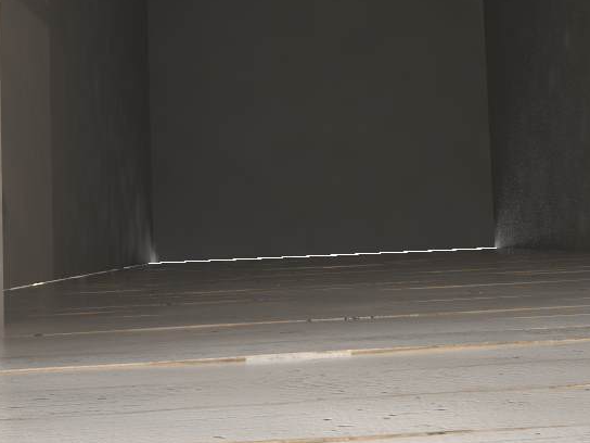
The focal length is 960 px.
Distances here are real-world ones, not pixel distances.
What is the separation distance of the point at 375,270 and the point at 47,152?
4.89ft

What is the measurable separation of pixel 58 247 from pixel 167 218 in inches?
125

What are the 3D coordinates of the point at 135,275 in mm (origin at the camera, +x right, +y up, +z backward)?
(-715, -239, -4441)

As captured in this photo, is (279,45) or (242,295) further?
(279,45)

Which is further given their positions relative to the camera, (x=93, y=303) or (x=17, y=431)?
(x=93, y=303)

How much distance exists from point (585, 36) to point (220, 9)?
333cm

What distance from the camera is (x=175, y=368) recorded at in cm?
109

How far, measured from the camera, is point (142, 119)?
23.1 feet

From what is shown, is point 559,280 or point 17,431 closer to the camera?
point 17,431

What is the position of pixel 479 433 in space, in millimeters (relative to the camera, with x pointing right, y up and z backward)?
(124, -143, -645)

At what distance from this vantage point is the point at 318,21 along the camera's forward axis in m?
7.49

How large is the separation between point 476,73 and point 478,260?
11.0 ft

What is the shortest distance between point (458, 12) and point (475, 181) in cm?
136

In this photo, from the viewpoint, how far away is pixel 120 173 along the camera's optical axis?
6005mm

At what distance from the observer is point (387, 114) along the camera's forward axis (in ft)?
24.6

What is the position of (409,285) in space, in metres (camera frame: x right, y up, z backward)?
(0.30, -0.17, -2.54)

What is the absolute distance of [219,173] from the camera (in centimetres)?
746

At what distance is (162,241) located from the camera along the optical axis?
7.44 meters

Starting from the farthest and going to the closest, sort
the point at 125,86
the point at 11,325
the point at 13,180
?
the point at 125,86 > the point at 13,180 > the point at 11,325

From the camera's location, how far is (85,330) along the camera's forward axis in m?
1.63

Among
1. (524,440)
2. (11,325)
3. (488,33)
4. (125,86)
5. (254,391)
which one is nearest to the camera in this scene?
(524,440)

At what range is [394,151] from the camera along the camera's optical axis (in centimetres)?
749

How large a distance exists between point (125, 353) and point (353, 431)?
617 millimetres
